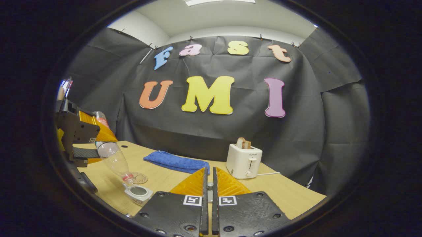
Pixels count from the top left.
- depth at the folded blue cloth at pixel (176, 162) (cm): 49.5
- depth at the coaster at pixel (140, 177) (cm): 26.9
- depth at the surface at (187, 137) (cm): 65.9
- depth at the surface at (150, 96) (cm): 75.8
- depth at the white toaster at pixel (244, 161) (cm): 40.5
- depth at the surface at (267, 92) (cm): 59.8
